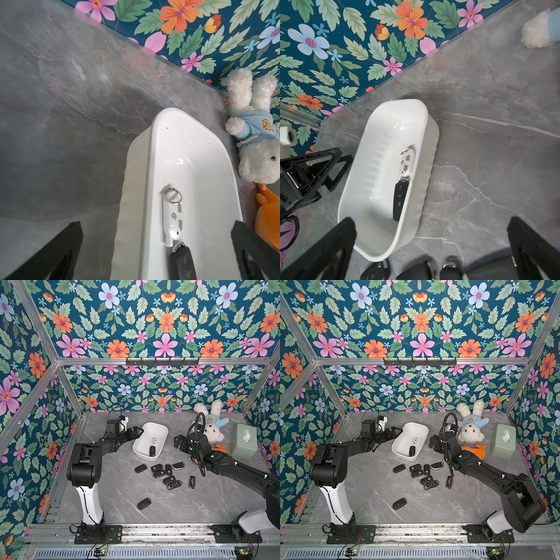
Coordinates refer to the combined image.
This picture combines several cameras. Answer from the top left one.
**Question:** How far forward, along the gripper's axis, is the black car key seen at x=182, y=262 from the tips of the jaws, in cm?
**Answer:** 4.1 centimeters

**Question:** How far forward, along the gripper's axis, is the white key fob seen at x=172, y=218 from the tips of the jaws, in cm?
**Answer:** 8.0 centimeters

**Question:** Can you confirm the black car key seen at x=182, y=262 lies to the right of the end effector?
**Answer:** yes

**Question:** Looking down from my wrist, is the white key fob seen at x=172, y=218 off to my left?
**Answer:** no

